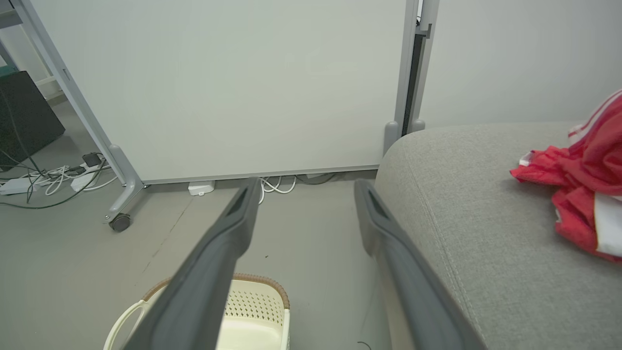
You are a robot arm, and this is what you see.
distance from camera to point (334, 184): 89.0 cm
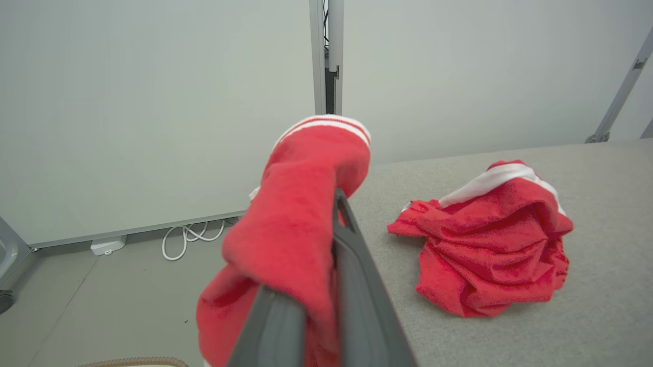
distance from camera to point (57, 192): 65.1 cm
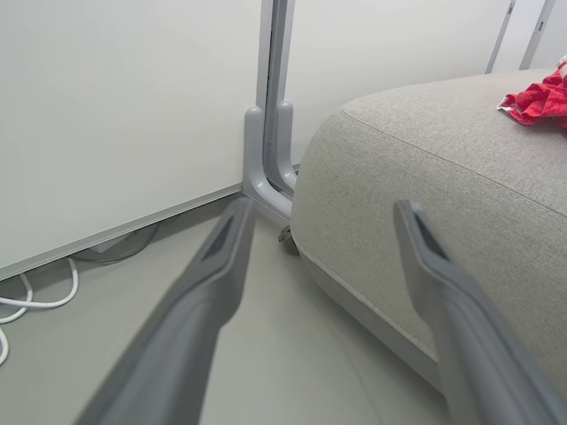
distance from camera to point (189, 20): 54.2 cm
